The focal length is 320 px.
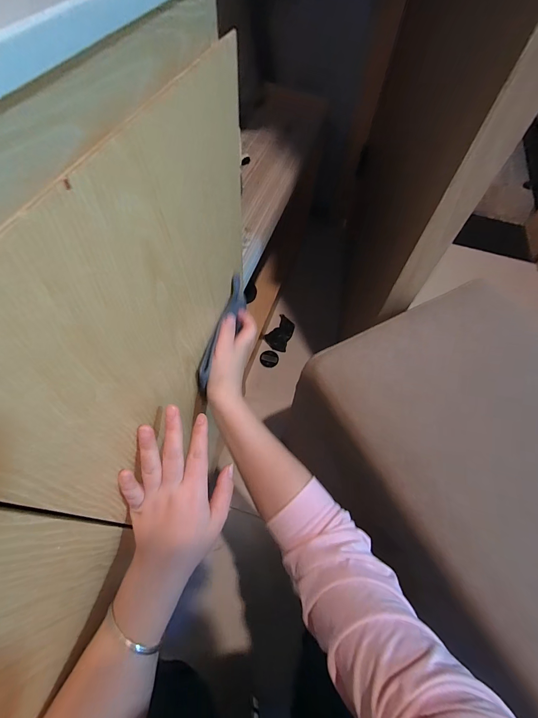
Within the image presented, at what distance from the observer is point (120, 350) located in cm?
23.1

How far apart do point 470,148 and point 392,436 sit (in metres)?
0.365

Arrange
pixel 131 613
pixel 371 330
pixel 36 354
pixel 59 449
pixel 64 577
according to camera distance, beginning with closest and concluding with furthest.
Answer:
1. pixel 36 354
2. pixel 59 449
3. pixel 64 577
4. pixel 131 613
5. pixel 371 330

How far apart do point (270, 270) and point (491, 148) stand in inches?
29.53

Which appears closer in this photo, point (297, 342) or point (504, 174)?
point (297, 342)

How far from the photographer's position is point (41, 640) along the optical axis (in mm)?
246

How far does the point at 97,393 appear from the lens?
0.714ft

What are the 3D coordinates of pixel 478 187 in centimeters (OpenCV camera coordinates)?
(26.9, -21.9, 40.9)

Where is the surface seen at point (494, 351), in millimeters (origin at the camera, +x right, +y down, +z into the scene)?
(369, -11, 522)

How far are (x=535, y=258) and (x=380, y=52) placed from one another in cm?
97.9

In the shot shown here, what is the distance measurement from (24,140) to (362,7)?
124.2cm

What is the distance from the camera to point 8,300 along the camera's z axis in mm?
136

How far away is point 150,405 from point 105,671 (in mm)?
234

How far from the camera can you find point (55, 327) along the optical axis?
16.5cm

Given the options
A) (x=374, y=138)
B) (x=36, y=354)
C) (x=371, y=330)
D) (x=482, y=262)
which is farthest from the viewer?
(x=374, y=138)

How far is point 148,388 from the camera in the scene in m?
0.295

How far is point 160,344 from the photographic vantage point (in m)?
0.292

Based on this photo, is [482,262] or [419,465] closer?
[419,465]

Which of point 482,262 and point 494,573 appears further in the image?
point 482,262

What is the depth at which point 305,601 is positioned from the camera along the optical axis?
0.336m

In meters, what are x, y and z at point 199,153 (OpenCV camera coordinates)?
(-0.057, -0.168, 0.261)

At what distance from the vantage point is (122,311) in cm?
21.8
